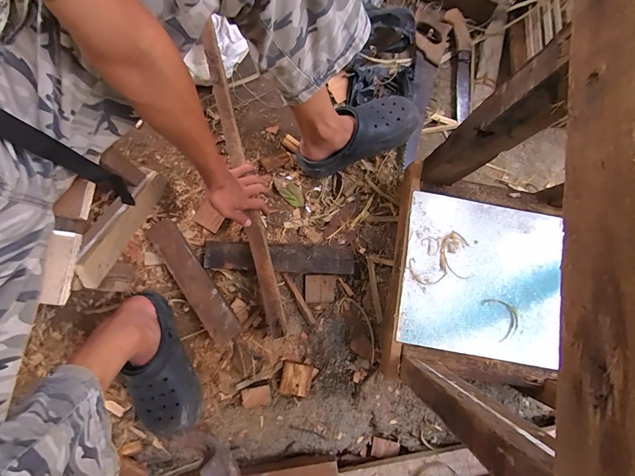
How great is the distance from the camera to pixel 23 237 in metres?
0.376

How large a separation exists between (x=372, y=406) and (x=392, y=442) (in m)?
0.084

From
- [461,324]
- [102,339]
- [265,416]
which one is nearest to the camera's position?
[102,339]

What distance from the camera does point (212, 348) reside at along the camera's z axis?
2.245ft

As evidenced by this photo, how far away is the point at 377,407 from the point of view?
2.217 ft

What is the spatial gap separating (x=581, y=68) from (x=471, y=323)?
0.463 meters

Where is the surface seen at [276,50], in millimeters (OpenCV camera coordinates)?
(-56, -255, 446)

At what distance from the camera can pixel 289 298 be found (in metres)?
0.728

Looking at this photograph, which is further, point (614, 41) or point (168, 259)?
point (168, 259)

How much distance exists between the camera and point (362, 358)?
2.311 feet

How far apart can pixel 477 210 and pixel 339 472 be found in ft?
1.870

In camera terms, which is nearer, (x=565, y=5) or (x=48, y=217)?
(x=48, y=217)

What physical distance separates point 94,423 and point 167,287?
28.7 cm

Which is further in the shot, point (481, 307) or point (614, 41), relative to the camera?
point (481, 307)

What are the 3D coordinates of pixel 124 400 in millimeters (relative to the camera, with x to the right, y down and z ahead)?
(-388, 329, 660)

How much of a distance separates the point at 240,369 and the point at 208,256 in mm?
244

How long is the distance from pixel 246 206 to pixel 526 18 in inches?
31.82

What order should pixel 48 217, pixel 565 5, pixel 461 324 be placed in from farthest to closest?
pixel 565 5 > pixel 461 324 > pixel 48 217

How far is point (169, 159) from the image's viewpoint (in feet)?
2.523

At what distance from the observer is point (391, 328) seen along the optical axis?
2.004ft

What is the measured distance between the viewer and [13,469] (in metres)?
0.337

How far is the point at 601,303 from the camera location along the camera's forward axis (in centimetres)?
19.5

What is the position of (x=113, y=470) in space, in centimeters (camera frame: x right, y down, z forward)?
(-28.9, 33.0, 46.4)
